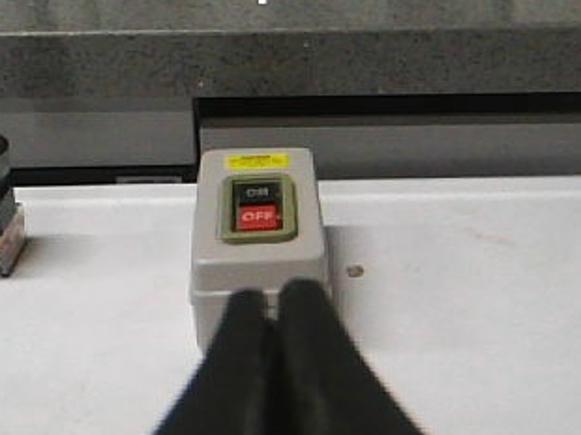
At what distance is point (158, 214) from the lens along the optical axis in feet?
1.701

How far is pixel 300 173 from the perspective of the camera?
0.448 metres

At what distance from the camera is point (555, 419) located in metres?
0.383

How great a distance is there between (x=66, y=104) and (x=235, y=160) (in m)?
0.128

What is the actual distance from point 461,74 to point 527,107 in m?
0.057

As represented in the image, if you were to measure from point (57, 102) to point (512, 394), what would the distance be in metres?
0.296

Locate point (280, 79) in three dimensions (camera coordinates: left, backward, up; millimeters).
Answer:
(6, -512, 77)

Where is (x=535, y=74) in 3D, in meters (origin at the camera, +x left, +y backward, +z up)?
(-0.137, -0.515, 0.080)

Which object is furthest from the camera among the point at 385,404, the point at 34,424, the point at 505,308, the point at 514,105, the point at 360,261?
the point at 514,105

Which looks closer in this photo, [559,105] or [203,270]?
[203,270]

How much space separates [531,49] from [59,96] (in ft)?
0.867

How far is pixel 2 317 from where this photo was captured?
1.437 feet

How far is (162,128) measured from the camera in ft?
1.779

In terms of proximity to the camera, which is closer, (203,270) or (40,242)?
(203,270)

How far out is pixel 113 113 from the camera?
534 mm

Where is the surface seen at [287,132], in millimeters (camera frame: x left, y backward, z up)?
(2, -544, 50)

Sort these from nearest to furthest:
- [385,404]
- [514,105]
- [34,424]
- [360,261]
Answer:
[385,404] < [34,424] < [360,261] < [514,105]

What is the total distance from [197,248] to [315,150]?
6.71 inches

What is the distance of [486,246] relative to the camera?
0.490 metres

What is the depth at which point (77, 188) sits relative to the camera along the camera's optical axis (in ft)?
1.780

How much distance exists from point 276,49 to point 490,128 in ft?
0.455

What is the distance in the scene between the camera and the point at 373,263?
0.477m

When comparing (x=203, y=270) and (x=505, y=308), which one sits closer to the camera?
(x=203, y=270)
